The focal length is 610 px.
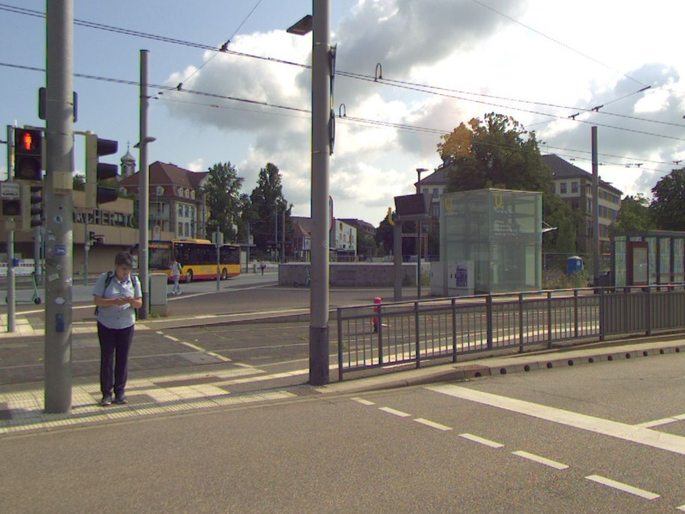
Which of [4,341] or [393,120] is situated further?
[4,341]

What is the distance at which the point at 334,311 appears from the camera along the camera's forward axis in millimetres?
18073

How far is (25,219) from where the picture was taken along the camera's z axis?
55.6 meters

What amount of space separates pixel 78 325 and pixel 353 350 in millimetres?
7721

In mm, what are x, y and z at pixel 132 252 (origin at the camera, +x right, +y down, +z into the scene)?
(-22864, -533, 67461)

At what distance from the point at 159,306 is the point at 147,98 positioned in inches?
95.5

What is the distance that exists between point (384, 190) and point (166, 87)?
320 cm

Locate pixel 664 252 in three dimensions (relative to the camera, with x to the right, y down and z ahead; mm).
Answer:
(16276, -201, 30699)

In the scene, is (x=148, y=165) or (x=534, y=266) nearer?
(x=148, y=165)

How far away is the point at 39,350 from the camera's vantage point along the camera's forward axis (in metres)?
11.3

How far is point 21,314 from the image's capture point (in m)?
16.4

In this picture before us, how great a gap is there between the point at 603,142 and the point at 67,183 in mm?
22921

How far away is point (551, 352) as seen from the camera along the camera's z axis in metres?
9.93

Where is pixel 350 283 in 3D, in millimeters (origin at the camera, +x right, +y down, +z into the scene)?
(475, 1444, 34301)

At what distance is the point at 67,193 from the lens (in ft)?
49.6

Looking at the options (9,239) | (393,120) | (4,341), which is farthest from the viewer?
(9,239)

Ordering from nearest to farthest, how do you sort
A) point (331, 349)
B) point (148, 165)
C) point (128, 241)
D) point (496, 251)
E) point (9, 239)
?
point (148, 165), point (331, 349), point (496, 251), point (9, 239), point (128, 241)

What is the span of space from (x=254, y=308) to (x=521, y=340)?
401 inches

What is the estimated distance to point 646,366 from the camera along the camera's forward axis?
367 inches

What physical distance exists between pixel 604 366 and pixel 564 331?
4.70ft

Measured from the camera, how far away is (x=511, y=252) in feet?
82.9

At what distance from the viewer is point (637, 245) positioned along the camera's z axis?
29372 millimetres
